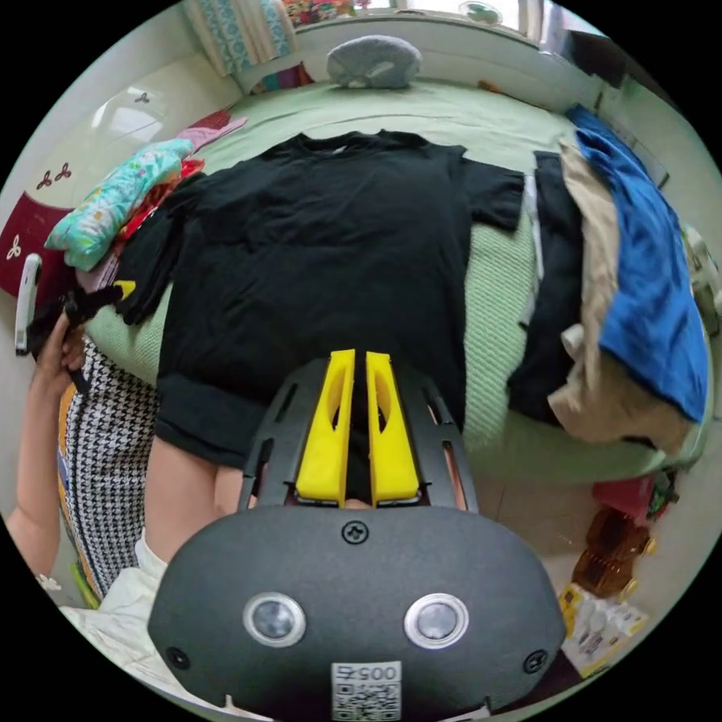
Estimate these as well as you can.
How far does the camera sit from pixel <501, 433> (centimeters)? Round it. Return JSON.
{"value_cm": 17}

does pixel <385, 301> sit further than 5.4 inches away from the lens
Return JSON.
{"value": true}

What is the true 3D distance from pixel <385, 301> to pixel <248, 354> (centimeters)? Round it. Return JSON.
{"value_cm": 15}

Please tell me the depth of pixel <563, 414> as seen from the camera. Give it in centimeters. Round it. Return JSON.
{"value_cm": 12}

